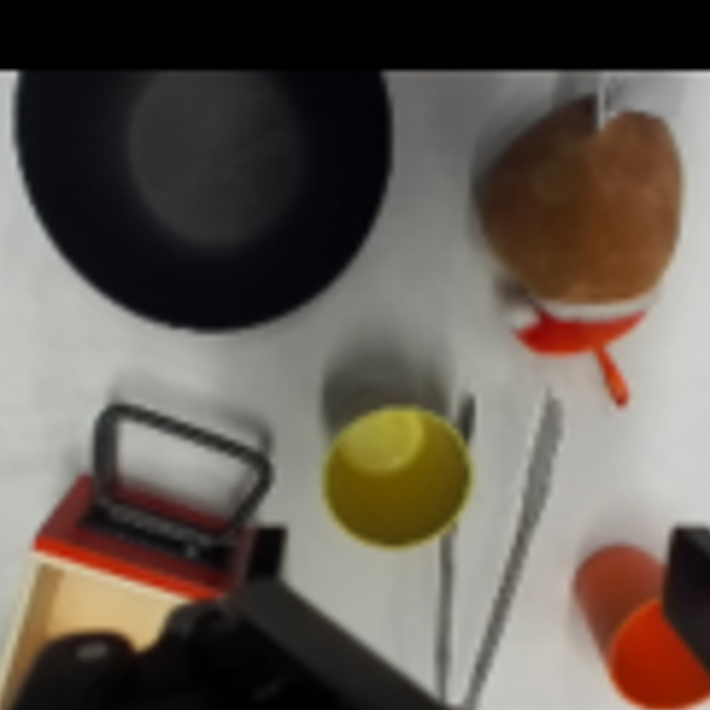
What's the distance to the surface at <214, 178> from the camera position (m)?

Around 0.405 meters.

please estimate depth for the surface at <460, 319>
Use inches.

Approximately 16.9 inches.

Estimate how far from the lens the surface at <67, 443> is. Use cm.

Approximately 42.6 centimeters.

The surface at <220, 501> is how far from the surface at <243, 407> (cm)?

Just about 6.4 centimeters.

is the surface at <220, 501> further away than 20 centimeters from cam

Yep

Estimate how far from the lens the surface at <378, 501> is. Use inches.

It's about 16.4 inches away.

